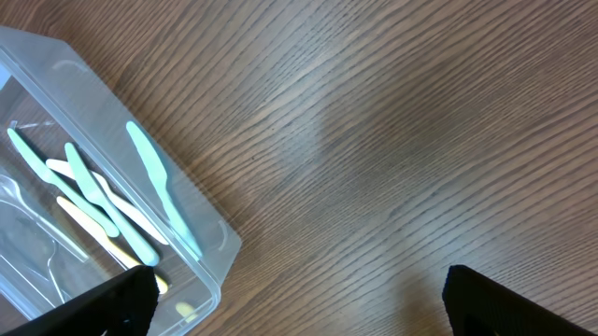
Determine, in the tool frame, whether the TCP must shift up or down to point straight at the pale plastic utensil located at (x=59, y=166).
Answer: The gripper should go down.
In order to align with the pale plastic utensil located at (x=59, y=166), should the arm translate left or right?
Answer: The pale plastic utensil located at (x=59, y=166)? left.
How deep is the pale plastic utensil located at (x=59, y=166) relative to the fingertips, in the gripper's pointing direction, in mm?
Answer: It's 250 millimetres.
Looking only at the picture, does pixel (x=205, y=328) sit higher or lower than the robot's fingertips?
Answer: In the picture, pixel (x=205, y=328) appears lower than the robot's fingertips.
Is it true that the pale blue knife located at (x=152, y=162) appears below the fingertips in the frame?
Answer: No.
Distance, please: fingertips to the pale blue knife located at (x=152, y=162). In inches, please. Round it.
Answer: Roughly 11 inches.
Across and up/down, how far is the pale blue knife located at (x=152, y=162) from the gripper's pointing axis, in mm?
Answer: It's 158 millimetres left and 61 millimetres down in the gripper's frame.
